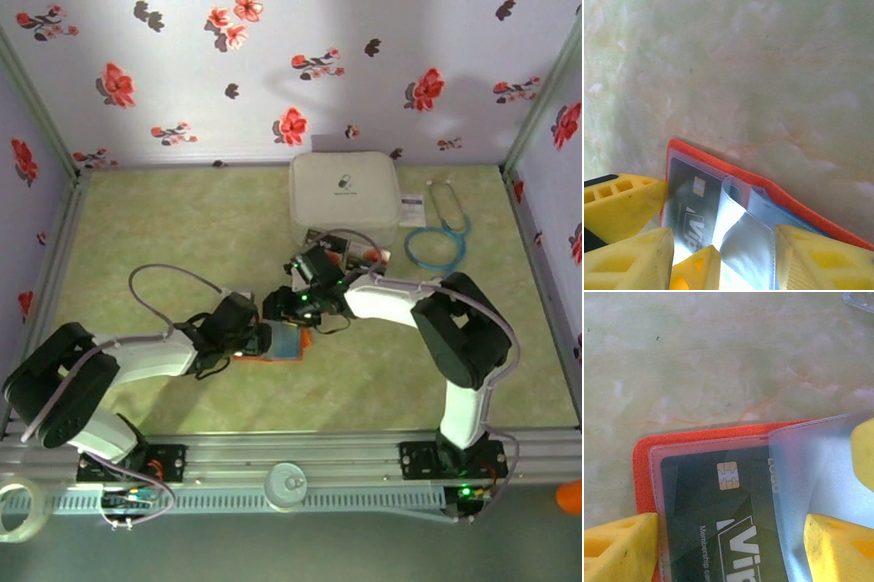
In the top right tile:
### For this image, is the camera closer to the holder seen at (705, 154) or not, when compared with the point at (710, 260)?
No.

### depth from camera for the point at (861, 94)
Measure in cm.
About 8.8 centimetres.

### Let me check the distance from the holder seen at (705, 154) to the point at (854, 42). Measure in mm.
About 92 millimetres, straight-line.

